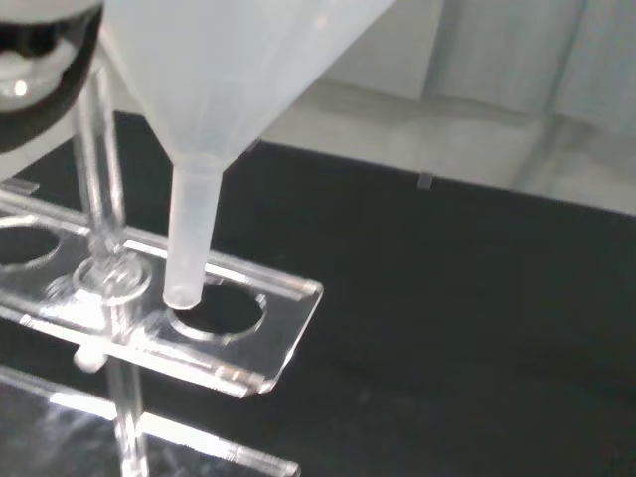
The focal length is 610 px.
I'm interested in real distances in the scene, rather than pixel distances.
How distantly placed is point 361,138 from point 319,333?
0.62m

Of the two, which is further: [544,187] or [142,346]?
[544,187]

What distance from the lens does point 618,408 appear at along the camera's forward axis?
0.51 metres

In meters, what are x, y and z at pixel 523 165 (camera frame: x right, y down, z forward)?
(0.360, -0.132, 1.087)

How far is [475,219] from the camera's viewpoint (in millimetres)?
738

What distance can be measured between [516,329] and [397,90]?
0.57 meters

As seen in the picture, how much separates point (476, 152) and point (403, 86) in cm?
18.0

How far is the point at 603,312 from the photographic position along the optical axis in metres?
0.61

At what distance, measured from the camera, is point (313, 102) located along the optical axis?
107.8cm

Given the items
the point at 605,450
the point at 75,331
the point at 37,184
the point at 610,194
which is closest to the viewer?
the point at 75,331

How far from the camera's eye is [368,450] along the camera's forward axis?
17.63 inches

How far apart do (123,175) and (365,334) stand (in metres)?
0.37

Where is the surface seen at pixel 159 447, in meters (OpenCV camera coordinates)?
(-0.112, 0.145, 0.425)

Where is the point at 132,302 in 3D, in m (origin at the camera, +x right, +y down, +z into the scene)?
(-0.086, 0.029, 0.278)

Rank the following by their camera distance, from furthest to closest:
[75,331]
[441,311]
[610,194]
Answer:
[610,194]
[441,311]
[75,331]

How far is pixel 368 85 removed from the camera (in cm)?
104.5

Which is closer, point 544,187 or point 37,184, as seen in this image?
point 37,184

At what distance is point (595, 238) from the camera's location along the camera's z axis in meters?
0.73

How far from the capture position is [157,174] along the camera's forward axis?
0.75 m

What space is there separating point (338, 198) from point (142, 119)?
12.73 inches

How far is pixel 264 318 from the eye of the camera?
0.29 meters

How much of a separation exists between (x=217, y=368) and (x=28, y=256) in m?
0.41

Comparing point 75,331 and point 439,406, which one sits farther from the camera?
point 439,406
